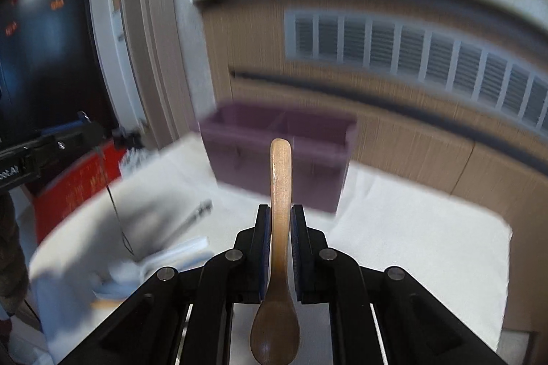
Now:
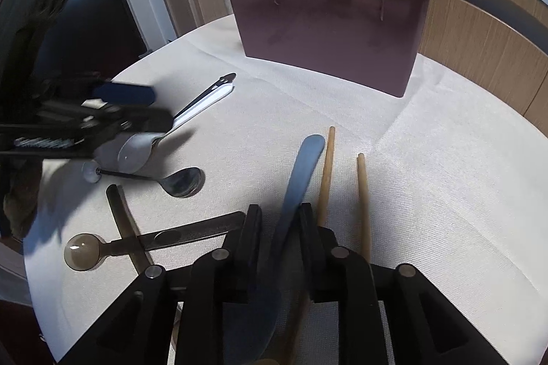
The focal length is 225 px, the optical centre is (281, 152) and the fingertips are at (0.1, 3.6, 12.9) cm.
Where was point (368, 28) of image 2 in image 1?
[305, 179]
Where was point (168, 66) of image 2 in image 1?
[157, 186]
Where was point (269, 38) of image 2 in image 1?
[235, 166]
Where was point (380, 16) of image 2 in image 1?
[312, 173]
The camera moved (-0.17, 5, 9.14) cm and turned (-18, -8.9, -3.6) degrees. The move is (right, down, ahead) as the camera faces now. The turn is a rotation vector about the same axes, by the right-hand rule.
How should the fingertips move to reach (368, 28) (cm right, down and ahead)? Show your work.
Match in image 1: (305, 179)
Lens distortion: too large to triangulate
Depth ≈ 14.2 cm
Right of the camera ≈ 6.6 cm
Down from the camera ≈ -9.5 cm
From the fingertips = (right, down, depth) - fingertips = (6.6, -9.5, 14.2) - (0.1, 3.6, 12.9) = (6.5, -13.1, 1.3) cm
Between the fingers? no
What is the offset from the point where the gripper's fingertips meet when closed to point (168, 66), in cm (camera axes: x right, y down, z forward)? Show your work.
Match in image 1: (157, 186)
Lens distortion: too large to triangulate
Depth ≈ 25.4 cm
Right of the camera ≈ -14.9 cm
Down from the camera ≈ -11.4 cm
From the fingertips = (right, down, depth) - fingertips = (-14.9, -11.4, 25.4) - (0.1, 3.6, 12.9) = (-15.0, -15.0, 12.5) cm
Between the fingers? no
